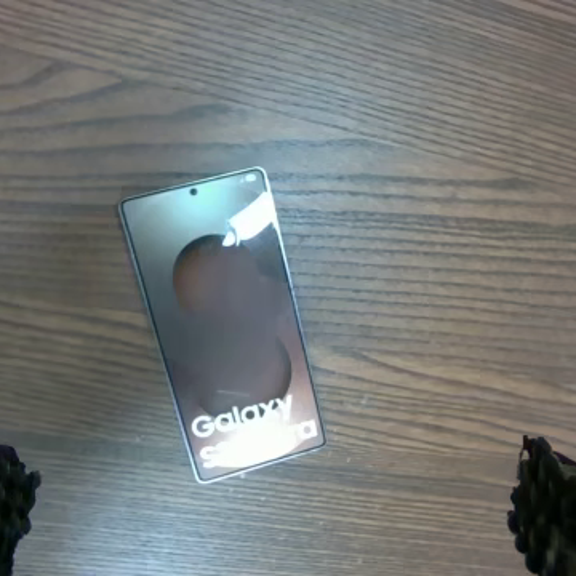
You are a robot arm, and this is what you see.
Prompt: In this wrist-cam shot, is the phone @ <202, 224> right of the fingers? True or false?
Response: false

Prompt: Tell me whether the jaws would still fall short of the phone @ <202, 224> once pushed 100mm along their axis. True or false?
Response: true

